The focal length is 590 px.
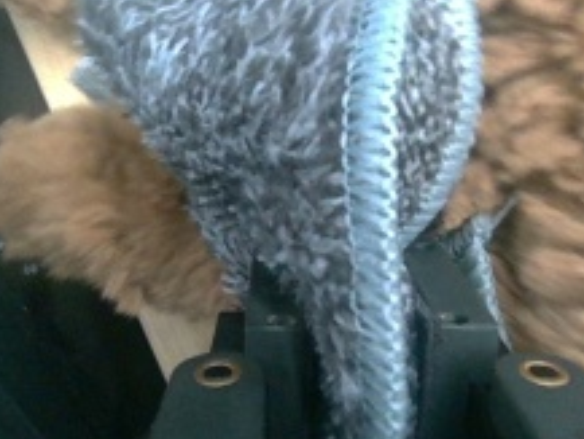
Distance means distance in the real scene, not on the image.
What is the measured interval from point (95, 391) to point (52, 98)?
0.10 metres

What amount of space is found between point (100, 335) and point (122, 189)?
0.208 ft

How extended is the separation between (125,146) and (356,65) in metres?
0.06

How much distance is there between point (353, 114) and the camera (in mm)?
78

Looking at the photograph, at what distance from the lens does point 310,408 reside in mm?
82

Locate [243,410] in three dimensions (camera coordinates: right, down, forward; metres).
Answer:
(-0.005, 0.021, 0.065)

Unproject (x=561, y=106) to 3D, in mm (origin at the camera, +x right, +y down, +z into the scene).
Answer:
(44, -18, 96)

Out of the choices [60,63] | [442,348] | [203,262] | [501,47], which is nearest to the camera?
[442,348]

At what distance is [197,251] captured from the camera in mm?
123

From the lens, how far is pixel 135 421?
0.16m

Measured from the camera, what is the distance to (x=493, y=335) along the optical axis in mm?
73

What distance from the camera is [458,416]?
0.08 m

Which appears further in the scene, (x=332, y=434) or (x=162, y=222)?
(x=162, y=222)

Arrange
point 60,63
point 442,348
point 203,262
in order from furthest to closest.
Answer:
point 60,63
point 203,262
point 442,348

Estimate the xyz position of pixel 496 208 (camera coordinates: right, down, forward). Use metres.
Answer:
(0.035, -0.002, 0.100)

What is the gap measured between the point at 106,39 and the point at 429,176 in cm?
5.5

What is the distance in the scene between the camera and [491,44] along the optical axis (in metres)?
0.10

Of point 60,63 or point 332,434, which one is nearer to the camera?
point 332,434

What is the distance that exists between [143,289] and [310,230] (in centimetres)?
5.5

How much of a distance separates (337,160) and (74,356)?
0.12 metres

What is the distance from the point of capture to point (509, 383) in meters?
0.07

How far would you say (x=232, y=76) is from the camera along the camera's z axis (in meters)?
0.09

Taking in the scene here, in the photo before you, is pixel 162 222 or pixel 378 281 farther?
pixel 162 222
